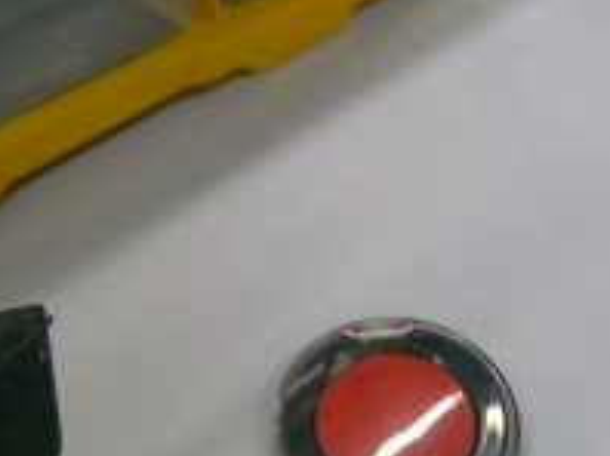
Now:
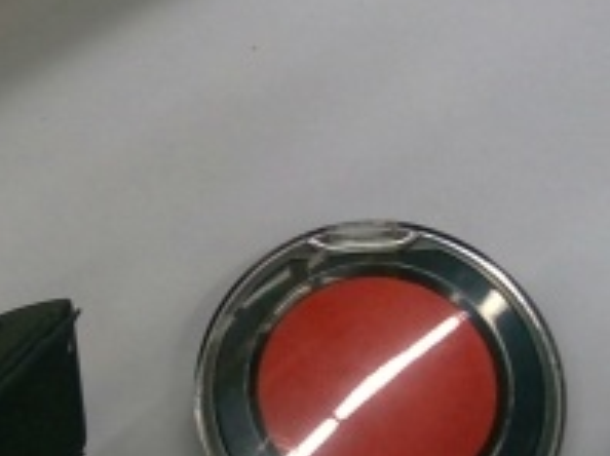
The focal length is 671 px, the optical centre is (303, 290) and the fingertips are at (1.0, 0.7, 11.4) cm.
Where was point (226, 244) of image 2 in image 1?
[289, 338]
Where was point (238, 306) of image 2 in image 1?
[300, 376]
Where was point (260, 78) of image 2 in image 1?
[301, 228]
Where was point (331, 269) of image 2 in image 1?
[361, 350]
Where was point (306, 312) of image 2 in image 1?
[346, 378]
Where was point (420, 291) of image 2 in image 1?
[421, 361]
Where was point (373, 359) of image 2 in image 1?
[392, 405]
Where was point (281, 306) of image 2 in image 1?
[329, 375]
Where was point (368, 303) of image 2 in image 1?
[387, 371]
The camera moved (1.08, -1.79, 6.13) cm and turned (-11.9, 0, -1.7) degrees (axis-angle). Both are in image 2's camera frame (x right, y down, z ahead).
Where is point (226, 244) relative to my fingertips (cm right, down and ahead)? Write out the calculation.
Match in image 1: (289, 338)
Lens distortion: small
Corrected for the turn = (289, 338) rotated by (11.9, 0, 1.7) degrees = (290, 198)
Parallax in x = 290 - 226 = 64 px
Pixels from centre = 290 - 303 = -13 px
Depth = (focal length * move right - pixels from centre * move ahead) / parallax = (671 * 1.08 - (-13) * 6.13) / 64 = (724.68 - (-79.69)) / 64 = 804.37 / 64 = 12.6 cm
Right of the camera = (x - centre x) * depth / focal length = (226 - 303) * 12.6 / 671 = -1.4 cm
Down from the camera = (y - centre y) * depth / focal length = (244 - 290) * 12.6 / 671 = -0.9 cm
Offset = (right, down, depth) - fingertips = (-1.4, -0.9, 12.6) - (1.0, 0.7, 11.4) = (-2.4, -1.6, 1.2) cm
Would the fingertips close on that exact spot? no
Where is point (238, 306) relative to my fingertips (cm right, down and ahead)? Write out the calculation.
Match in image 1: (300, 376)
Lens distortion: small
Corrected for the turn = (300, 376) rotated by (11.9, 0, 1.7) degrees = (300, 236)
Parallax in y = 236 - 306 = -70 px
Pixels from centre = 236 - 290 = -54 px
Depth = (focal length * move down - pixels from centre * move ahead) / parallax = (671 * (-1.79) - (-54) * 6.13) / (-70) = (-1201.09 - (-331.02)) / (-70) = -870.07 / (-70) = 12.4 cm
Right of the camera = (x - centre x) * depth / focal length = (238 - 303) * 12.4 / 671 = -1.2 cm
Down from the camera = (y - centre y) * depth / focal length = (306 - 290) * 12.4 / 671 = 0.3 cm
Offset = (right, down, depth) - fingertips = (-1.2, 0.3, 12.4) - (1.0, 0.7, 11.4) = (-2.2, -0.4, 1.0) cm
Would the fingertips close on that exact spot? maybe
